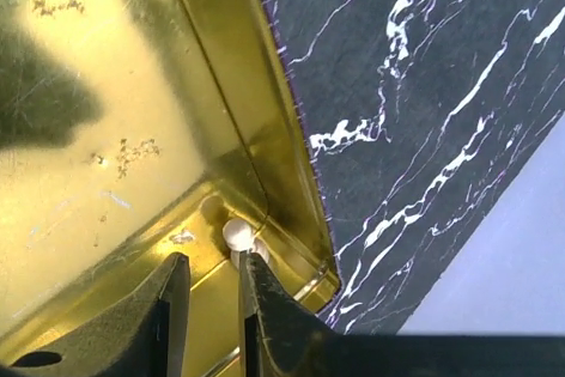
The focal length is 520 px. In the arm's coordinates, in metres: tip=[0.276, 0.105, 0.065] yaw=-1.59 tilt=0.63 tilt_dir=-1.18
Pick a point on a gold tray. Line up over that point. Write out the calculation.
Gold tray: pixel (26, 139)
Going straight down, the gripper lands at: (135, 182)
Offset right in the image ≈ -0.032 m
Offset up in the image ≈ 0.028 m
Image right, in the arm's axes = (cos(yaw), sin(yaw)) = (cos(-1.59), sin(-1.59)) = (-0.019, -1.000)
Image up, in the arm's axes = (-sin(yaw), cos(yaw)) = (1.000, -0.019)
Move = offset right · image right + offset up · image up = -0.032 · (-0.019, -1.000) + 0.028 · (1.000, -0.019) = (0.029, 0.031) m
New position = tip + move = (0.276, 0.105) + (0.029, 0.031) = (0.305, 0.136) m
Length of the move = √(0.029² + 0.031²) = 0.042 m
Lined up already (within 0.02 m)? 0.042 ≥ 0.02, so no
